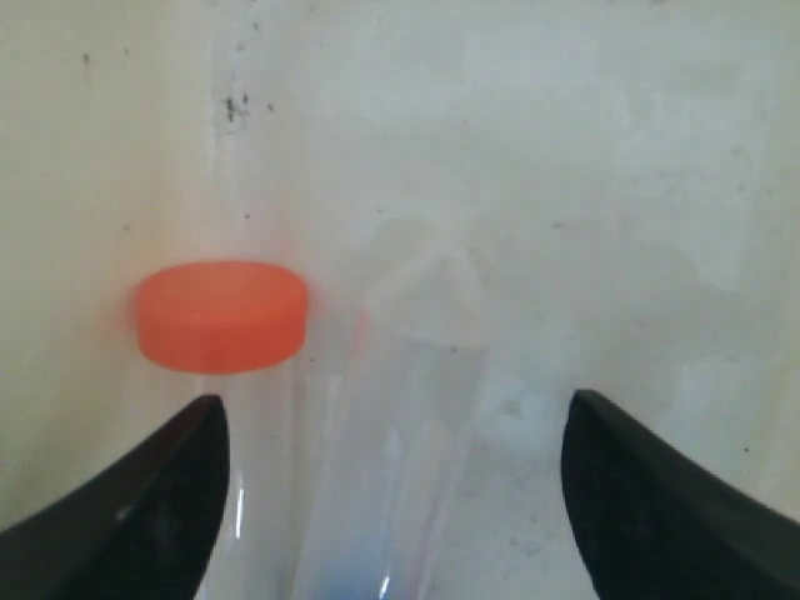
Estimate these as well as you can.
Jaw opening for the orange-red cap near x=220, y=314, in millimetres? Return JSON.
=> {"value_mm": 35}
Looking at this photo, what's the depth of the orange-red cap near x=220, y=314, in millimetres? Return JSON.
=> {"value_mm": 120}
